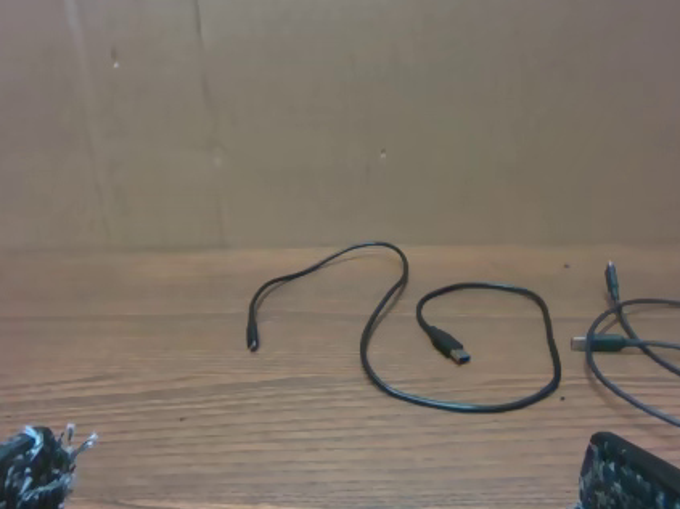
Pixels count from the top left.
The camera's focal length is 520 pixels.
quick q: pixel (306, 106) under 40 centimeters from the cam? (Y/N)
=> N
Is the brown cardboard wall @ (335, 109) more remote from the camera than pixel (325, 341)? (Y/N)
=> Y
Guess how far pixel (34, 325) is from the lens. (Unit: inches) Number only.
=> 19.4
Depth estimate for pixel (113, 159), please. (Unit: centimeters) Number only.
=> 61.1
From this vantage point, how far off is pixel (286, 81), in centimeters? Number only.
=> 56.6
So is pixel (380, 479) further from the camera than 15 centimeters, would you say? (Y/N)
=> Y
